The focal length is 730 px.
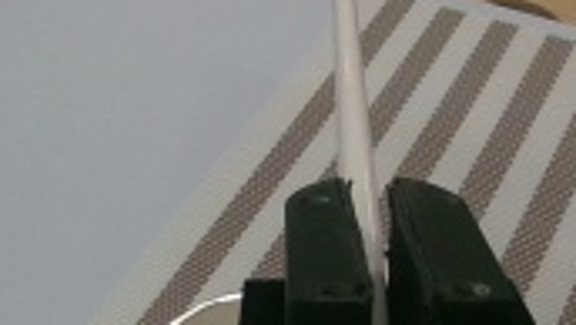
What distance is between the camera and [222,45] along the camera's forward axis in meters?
0.309

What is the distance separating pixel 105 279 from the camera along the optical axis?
9.48 inches

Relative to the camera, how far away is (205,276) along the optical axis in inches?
9.26

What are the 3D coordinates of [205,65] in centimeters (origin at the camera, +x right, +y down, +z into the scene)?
(-3.3, -4.0, 30.3)

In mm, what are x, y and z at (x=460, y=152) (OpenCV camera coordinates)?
(60, -3, 253)

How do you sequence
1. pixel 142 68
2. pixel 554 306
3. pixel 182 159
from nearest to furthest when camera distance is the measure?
pixel 554 306, pixel 182 159, pixel 142 68

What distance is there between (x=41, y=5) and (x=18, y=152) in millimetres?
93

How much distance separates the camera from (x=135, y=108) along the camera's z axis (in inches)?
11.49

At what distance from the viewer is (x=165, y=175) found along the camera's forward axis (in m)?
0.267

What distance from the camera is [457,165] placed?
25.0cm

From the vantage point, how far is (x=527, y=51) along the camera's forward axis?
28.0 centimetres

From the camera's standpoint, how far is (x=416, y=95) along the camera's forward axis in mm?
274

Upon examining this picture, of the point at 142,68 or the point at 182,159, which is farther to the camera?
the point at 142,68

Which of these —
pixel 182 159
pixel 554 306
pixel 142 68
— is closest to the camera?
pixel 554 306

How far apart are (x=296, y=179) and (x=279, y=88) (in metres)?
0.047

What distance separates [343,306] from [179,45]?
0.252m

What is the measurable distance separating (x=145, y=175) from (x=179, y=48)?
0.069 meters

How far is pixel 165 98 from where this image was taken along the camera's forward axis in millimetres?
293

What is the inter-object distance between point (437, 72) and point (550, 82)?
1.66 inches

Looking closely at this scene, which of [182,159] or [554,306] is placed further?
[182,159]

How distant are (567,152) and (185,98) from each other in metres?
0.145

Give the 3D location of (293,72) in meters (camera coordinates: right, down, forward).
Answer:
(0.002, -0.036, 0.292)
